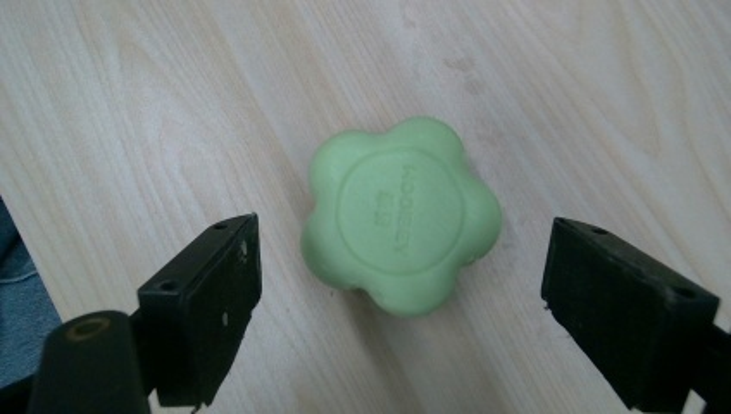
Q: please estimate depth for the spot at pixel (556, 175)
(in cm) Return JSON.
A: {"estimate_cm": 15.0}
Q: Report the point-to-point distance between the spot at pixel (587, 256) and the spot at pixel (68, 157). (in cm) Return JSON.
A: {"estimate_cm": 18.1}
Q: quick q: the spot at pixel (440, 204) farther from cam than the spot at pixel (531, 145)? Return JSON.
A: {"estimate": false}
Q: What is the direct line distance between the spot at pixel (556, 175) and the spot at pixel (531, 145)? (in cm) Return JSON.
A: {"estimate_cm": 1.5}
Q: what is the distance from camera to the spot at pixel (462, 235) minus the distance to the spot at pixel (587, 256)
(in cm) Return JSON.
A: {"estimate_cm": 3.5}
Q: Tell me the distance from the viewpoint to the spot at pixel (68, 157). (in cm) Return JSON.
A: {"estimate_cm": 14.8}
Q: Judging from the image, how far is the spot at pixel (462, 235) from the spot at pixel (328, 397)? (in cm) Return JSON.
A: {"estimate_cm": 8.3}
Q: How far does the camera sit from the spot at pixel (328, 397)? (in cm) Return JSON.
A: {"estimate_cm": 14.3}
